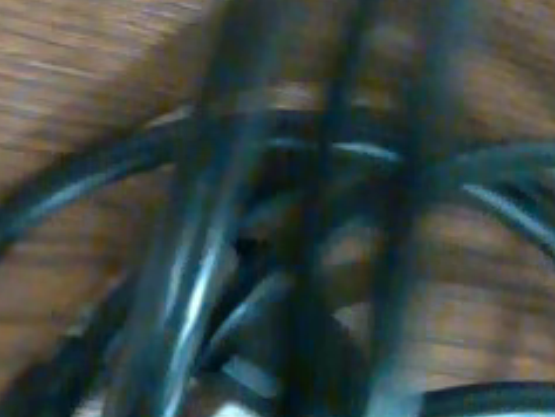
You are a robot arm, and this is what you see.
Input: Let me know the depth of the point at column 448, row 71. Round it. Use a full sentence.
Output: From where the picture was taken, the point at column 448, row 71 is about 5 inches away.
Input: Let me know the depth of the point at column 151, row 197. Round it. Use a full sentence.
Output: From where the picture was taken, the point at column 151, row 197 is about 4 inches away.
Input: Let me know the depth of the point at column 415, row 286. Round it. Use a full sentence.
Output: From where the picture was taken, the point at column 415, row 286 is about 5 inches away.
Input: Let me know the depth of the point at column 476, row 343. Round it. Use a full sentence.
Output: From where the picture was taken, the point at column 476, row 343 is about 6 inches away.
Input: Let me know the depth of the point at column 270, row 12. Round it. Use a full sentence.
Output: From where the picture was taken, the point at column 270, row 12 is about 5 inches away.
Input: Let me know the depth of the point at column 413, row 347. Round it. Use a full sentence.
Output: From where the picture was taken, the point at column 413, row 347 is about 6 inches away.
